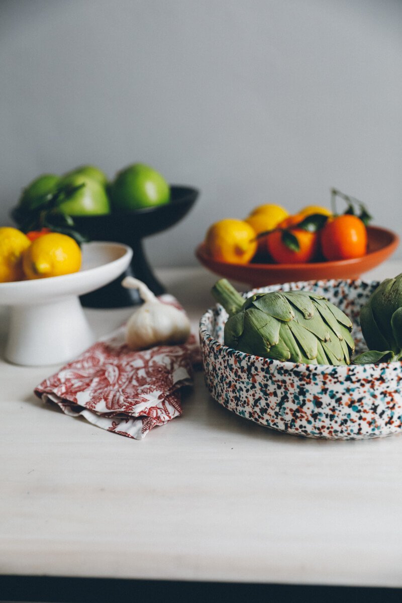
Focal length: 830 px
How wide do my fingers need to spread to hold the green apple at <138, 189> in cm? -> about 8.4 centimetres
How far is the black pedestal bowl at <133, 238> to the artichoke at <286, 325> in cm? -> about 45.4 centimetres
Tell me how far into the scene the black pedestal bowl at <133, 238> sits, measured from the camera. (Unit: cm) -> about 122.3 centimetres
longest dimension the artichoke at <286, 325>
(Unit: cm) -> about 14.8 centimetres
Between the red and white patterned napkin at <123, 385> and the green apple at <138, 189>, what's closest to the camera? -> the red and white patterned napkin
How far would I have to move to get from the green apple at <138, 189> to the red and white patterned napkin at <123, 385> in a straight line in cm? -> about 36.4 centimetres
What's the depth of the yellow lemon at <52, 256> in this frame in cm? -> about 97.7 centimetres
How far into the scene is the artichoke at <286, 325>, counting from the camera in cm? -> about 82.4 centimetres
